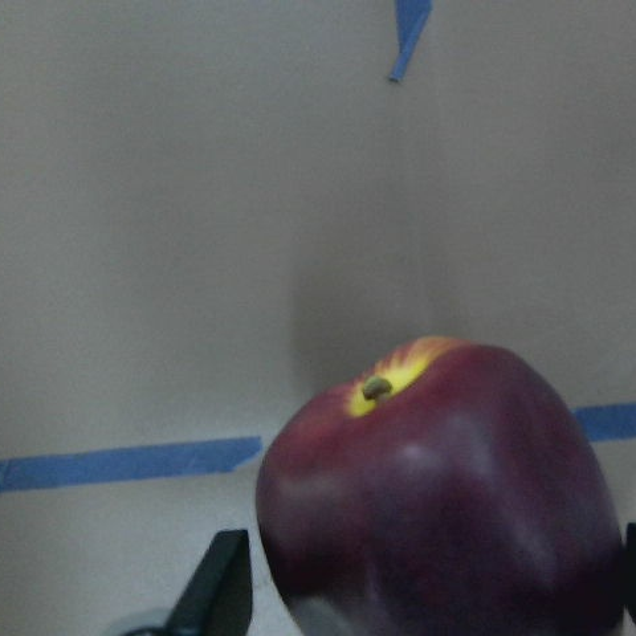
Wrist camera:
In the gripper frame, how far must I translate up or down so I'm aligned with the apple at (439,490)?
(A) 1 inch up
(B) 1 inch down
(A) 1 inch up
